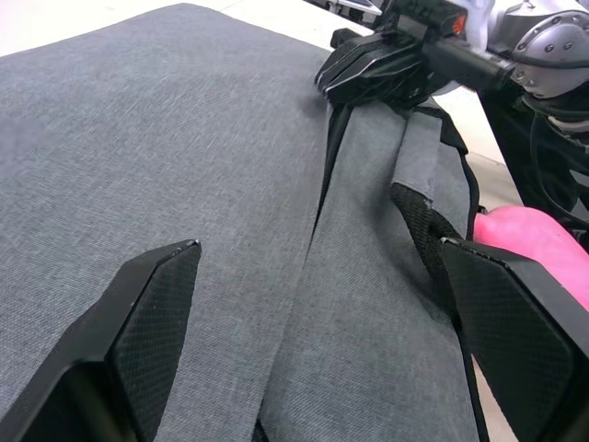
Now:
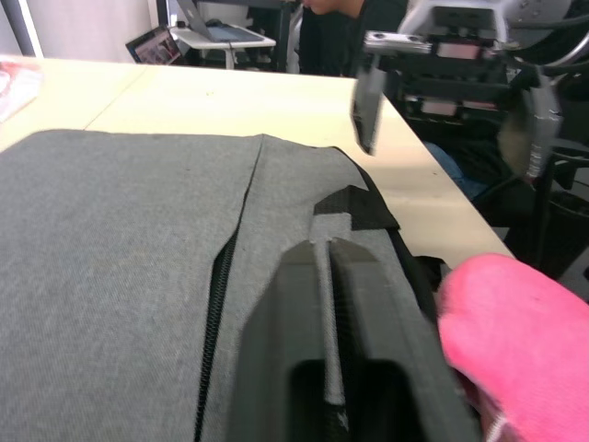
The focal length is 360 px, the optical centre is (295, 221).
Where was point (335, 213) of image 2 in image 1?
[429, 114]
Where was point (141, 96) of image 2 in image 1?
out of view
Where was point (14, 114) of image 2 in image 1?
out of view
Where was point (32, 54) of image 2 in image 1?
out of view
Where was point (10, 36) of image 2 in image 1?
out of view
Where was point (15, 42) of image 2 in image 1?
out of view
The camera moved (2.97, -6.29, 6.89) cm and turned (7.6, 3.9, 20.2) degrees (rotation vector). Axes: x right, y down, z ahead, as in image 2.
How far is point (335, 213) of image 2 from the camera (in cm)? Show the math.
Same point in image 1: (429, 114)
Lens distortion: small
Corrected for the turn = (429, 114) rotated by (-7.6, -3.9, -20.2) degrees = (364, 132)
Shift in y = 132 - 213 = -81 px
Pixels from centre = 132 - 221 = -89 px
Depth = (focal length × move down - pixels from centre × move ahead) / shift = (360 × (-6.29) - (-89) × 6.89) / (-81) = (-2264.4 - (-613.21)) / (-81) = -1651.19 / (-81) = 20.4 cm
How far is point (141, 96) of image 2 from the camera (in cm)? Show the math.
Same point in image 1: out of view, so can't triangulate
Depth by eye ≈ 54.3 cm
